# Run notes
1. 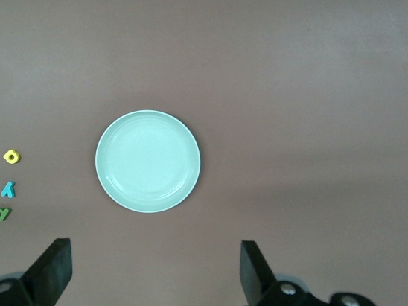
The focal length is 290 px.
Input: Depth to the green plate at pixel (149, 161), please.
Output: 0.567 meters
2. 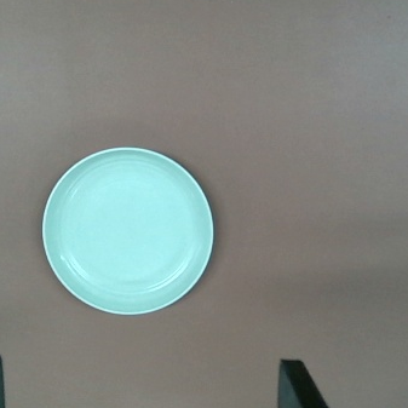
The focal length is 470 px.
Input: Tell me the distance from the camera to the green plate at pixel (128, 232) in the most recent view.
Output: 0.567 meters
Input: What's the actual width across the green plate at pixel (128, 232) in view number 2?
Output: 0.201 meters
